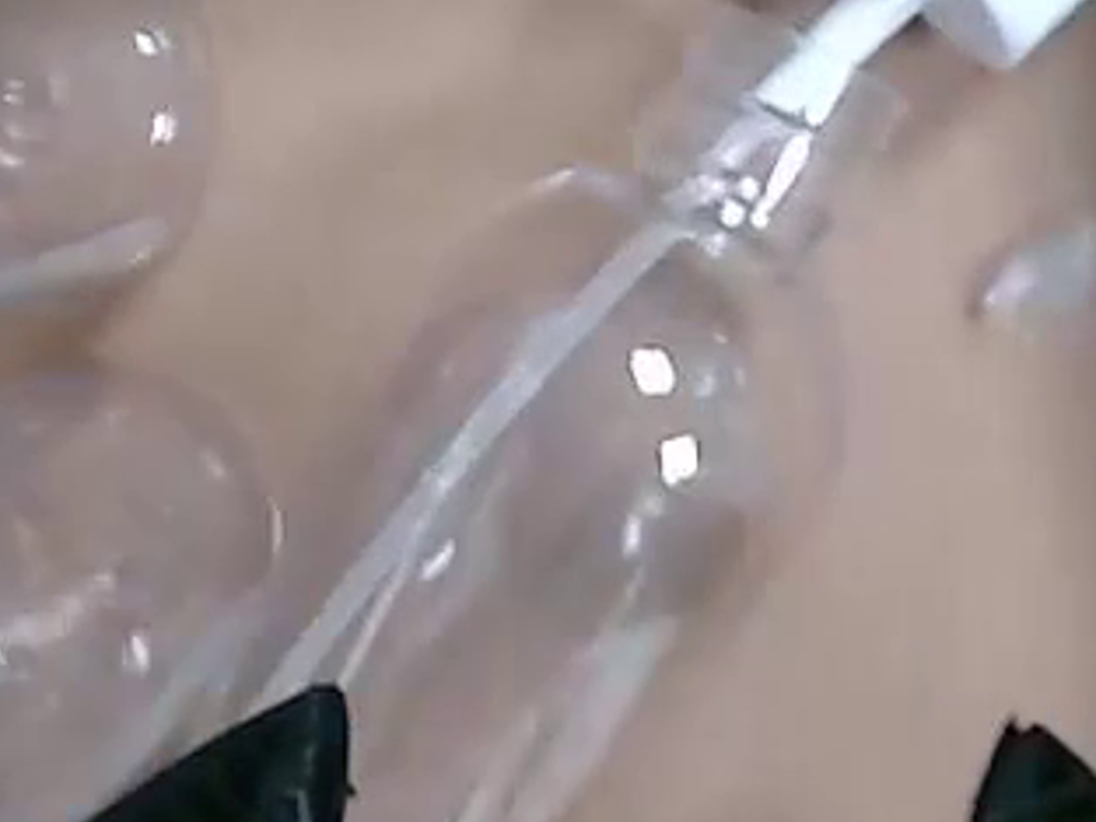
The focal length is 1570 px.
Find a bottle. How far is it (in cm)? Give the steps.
Pixel: (607, 424)
Edges: (325, 522), (646, 695)
Size in the image = √((646 - 325)² + (695 - 522)²) = 365 px
Physical size ≈ 4.0 cm
Depth = focal length × physical size / size in the image = 1570 × 4.0 / 365 = 17.2 cm
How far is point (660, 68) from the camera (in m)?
0.16
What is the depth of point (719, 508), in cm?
16.5
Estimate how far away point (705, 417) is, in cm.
16.4
